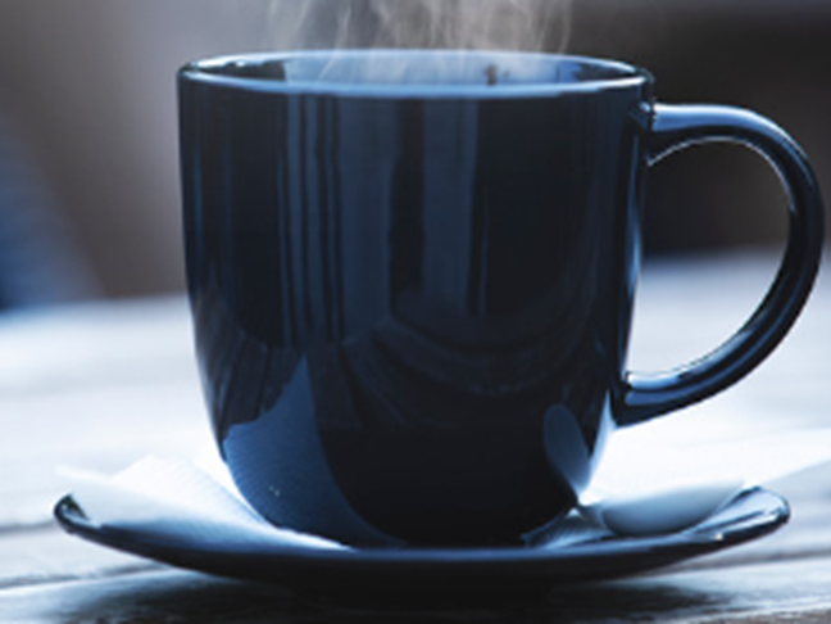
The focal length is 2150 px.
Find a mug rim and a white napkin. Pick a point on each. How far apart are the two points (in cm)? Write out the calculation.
Mug rim: at (409, 91), depth ≈ 40.4 cm
White napkin: at (180, 507), depth ≈ 40.9 cm
Gap in the image plane ≈ 9.0 cm
Depth gap = 40.9 - 40.4 = 0.5 cm
Total distance = √(gap in the image plane² + depth gap²) = √(9.0² + 0.5²) = 9.0 cm
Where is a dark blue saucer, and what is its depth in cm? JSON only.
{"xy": [450, 565], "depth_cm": 37.8}
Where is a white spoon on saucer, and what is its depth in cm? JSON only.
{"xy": [659, 507], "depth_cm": 42.6}
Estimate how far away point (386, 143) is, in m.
0.41
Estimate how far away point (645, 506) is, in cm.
42.6
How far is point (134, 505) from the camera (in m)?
0.41
